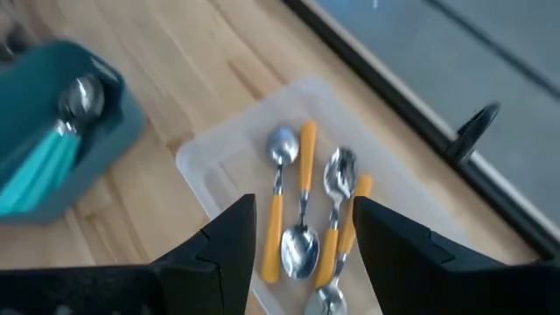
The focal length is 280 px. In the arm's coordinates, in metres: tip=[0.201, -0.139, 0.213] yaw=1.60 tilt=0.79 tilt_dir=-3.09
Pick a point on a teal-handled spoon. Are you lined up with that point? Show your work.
Teal-handled spoon: pixel (44, 171)
Where the gripper would land if lowered straight down: (300, 257)
Gap right in the picture ≈ -0.295 m
Gap up in the picture ≈ 0.092 m
Picture right, in the arm's axes = (cos(yaw), sin(yaw)) = (cos(1.60), sin(1.60)) = (-0.029, 1.000)
Picture up, in the arm's axes = (-sin(yaw), cos(yaw)) = (-1.000, -0.029)
Move = gap right * picture right + gap up * picture up = -0.295 * (-0.029, 1.000) + 0.092 * (-1.000, -0.029) = (-0.083, -0.298) m
Target = tip + move = (0.201, -0.139) + (-0.083, -0.298) = (0.118, -0.437) m
Length of the move = sqrt((-0.083)^2 + (-0.298)^2) = 0.309 m
Lined up (within 0.02 m)? 0.309 >= 0.02, so no
